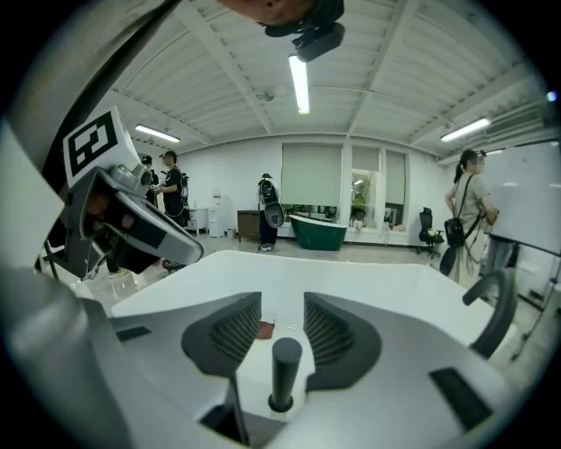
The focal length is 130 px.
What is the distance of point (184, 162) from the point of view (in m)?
3.56

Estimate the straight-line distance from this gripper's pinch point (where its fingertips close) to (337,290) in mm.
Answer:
741

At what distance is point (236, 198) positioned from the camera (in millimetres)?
3419

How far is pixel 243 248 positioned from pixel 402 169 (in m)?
4.33

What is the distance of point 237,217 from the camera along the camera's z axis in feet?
9.58

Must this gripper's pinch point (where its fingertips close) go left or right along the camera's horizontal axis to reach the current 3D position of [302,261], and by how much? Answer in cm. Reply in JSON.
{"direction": "right", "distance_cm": 12.1}

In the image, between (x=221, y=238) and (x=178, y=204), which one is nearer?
(x=178, y=204)

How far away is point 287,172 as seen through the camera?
3.19 m

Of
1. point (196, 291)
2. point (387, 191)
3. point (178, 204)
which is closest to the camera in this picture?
point (196, 291)

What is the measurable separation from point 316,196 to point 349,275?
2.72m

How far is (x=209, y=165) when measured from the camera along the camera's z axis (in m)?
3.42

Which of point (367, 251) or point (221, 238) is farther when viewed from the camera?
point (221, 238)

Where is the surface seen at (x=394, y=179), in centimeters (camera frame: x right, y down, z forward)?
(281.3, -115.9, 269.7)

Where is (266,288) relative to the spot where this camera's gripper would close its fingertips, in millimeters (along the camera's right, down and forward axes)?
(-92, 342, 665)

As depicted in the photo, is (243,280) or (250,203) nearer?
(243,280)

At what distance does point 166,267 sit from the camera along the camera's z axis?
3.840 feet

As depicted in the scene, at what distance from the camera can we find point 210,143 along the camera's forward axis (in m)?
3.14

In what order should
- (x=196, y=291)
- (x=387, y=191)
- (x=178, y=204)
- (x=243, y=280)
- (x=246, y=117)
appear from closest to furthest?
(x=196, y=291) < (x=243, y=280) < (x=178, y=204) < (x=246, y=117) < (x=387, y=191)

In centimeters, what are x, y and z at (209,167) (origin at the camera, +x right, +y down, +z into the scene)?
(-213.3, -169.6, 342.7)

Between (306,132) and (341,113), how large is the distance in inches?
35.08

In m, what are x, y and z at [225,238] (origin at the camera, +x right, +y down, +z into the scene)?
(-1.430, 0.349, 3.165)

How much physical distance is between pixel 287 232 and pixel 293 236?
15.7cm

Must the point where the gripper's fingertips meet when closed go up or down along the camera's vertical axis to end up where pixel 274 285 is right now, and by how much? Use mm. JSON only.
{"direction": "down", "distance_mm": 314}

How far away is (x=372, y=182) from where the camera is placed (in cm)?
285.8

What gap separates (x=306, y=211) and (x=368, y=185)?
1.71 meters

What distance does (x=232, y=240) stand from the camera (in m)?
3.05

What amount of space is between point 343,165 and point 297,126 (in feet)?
4.64
